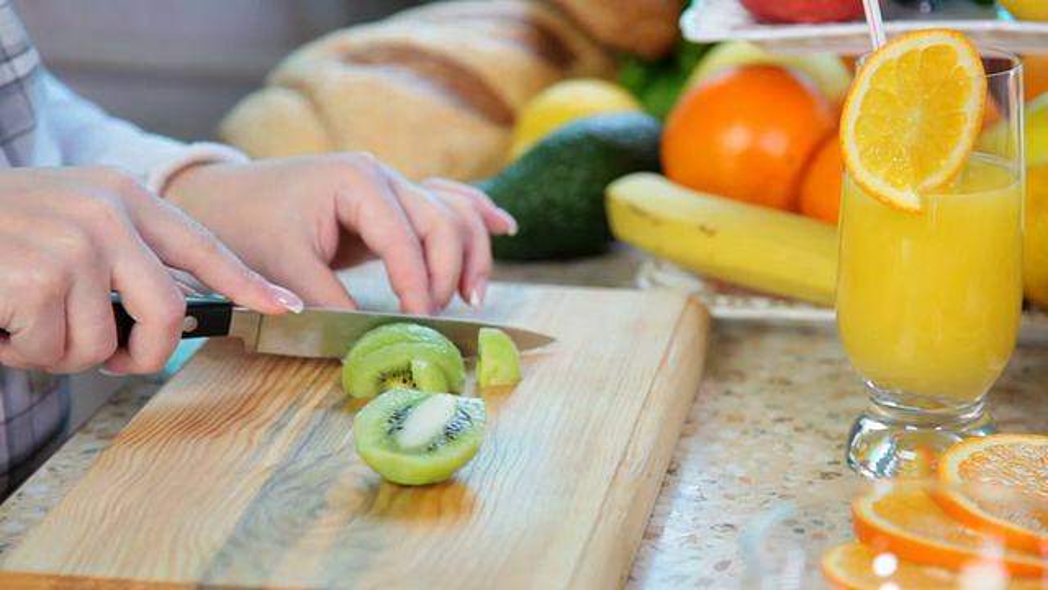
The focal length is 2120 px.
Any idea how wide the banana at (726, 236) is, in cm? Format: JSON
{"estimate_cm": 3.6}
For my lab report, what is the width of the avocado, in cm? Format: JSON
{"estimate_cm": 6.1}
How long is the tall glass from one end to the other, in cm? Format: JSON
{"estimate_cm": 15.7}
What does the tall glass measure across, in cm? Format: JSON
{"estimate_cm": 6.6}
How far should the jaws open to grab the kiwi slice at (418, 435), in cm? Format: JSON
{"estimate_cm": 4.6}
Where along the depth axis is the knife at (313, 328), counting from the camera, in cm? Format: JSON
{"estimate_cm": 83.7}
